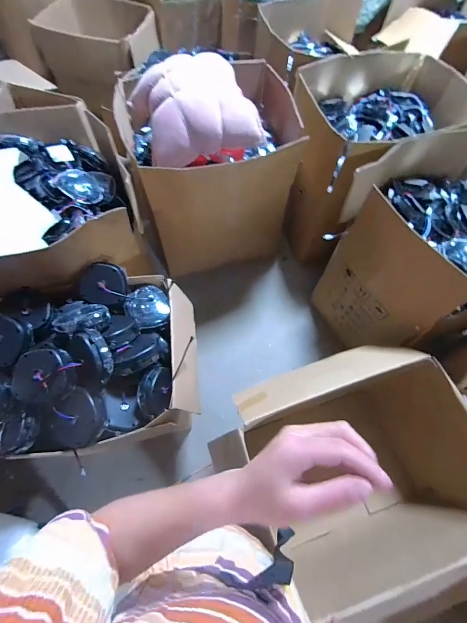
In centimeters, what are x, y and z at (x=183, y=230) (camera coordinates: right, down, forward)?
(-24.1, -39.1, 142.8)

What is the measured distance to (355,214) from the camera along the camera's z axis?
3.631ft

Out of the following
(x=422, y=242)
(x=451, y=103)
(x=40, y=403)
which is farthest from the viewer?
(x=451, y=103)

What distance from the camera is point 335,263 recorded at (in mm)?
1306

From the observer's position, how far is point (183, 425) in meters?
1.292

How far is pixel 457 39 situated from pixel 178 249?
5.827 feet

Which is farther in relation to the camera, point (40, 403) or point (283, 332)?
point (283, 332)

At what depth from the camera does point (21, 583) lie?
0.180 meters

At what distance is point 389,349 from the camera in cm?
105.5

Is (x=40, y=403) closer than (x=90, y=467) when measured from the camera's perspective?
Yes

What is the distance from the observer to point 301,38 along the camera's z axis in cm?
167.9

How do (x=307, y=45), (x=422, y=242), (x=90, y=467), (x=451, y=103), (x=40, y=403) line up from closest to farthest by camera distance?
(x=40, y=403) < (x=422, y=242) < (x=90, y=467) < (x=451, y=103) < (x=307, y=45)

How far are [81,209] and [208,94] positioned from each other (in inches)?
21.56

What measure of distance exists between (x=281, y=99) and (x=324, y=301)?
0.963 m

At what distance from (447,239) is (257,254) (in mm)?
829

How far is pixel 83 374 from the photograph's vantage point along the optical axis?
0.802 metres

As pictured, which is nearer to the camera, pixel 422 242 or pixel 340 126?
pixel 422 242

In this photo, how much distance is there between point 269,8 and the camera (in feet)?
5.079

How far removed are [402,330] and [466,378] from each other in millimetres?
240

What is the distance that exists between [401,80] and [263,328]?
1.397 metres

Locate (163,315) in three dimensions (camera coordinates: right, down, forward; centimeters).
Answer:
(-23.7, 1.4, 100.6)

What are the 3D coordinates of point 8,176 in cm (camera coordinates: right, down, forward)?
(-79.8, -48.0, 105.5)

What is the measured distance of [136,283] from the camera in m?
1.007
